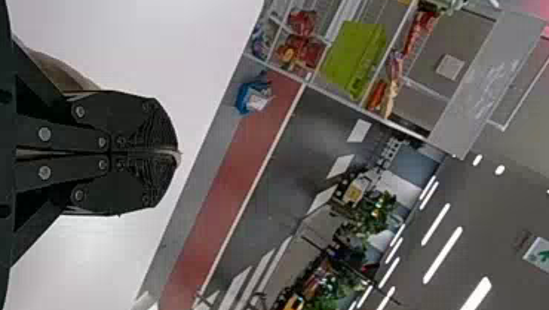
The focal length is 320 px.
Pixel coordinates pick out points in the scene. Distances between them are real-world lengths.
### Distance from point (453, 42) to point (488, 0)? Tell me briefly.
approx 0.53 m

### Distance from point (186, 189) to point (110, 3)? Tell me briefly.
approx 2.08 m

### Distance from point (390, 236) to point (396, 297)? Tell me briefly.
approx 4.69 m

